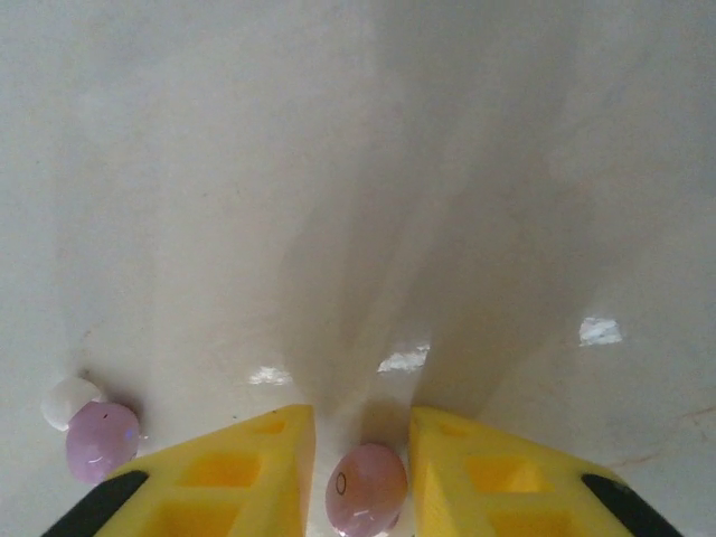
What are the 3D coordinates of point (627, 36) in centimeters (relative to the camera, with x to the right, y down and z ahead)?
(3.5, -3.0, 5.6)

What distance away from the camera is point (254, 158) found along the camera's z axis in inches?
2.87

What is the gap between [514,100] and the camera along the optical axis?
0.061m

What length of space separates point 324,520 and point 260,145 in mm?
95

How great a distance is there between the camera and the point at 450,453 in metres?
0.069

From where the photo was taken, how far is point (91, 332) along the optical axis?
9.9cm

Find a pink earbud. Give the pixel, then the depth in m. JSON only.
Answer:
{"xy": [366, 487], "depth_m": 0.086}

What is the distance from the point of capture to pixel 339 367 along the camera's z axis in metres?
0.089

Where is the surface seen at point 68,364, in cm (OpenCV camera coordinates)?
(-6.9, 2.4, 10.6)

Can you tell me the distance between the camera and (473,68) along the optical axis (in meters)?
0.061

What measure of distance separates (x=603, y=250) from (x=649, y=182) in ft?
0.038

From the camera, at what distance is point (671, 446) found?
0.081 metres

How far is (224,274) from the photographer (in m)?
0.084

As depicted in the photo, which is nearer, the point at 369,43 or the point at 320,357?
the point at 369,43

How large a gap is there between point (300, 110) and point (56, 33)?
0.042 m

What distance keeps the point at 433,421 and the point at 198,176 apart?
2.41 inches
